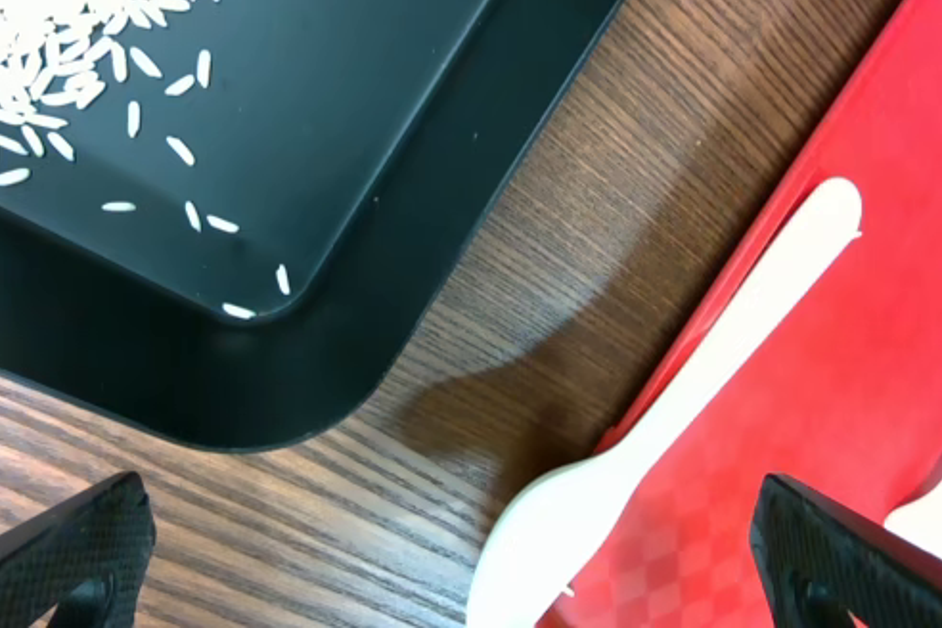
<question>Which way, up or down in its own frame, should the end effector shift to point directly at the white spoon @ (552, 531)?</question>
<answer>down</answer>
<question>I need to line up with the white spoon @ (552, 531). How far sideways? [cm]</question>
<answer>right by 2.6 cm</answer>
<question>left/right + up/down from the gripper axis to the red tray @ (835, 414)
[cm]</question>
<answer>right by 12.8 cm / down by 5.8 cm</answer>
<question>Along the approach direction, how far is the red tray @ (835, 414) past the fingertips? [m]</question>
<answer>approximately 0.097 m</answer>
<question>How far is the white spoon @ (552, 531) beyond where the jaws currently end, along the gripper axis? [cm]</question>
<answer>approximately 5.0 cm</answer>
